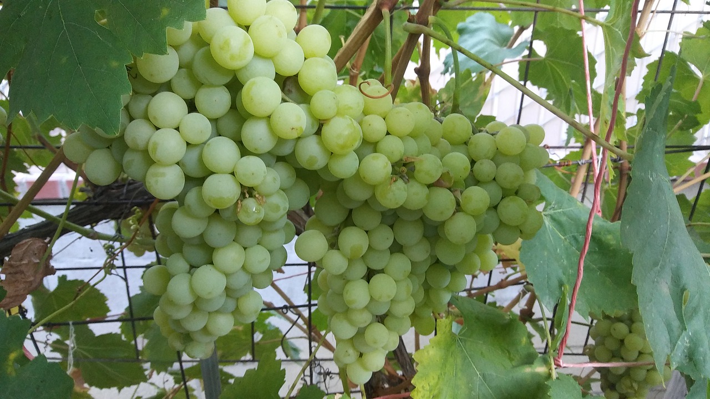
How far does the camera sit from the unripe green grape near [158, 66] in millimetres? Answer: 205 millimeters.
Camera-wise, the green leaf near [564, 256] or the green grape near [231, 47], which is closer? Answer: The green grape.
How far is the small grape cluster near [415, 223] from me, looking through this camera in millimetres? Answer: 260 millimeters.
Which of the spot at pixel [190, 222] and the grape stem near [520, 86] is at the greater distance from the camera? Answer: The grape stem near [520, 86].
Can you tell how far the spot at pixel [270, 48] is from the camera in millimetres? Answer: 208 millimeters.
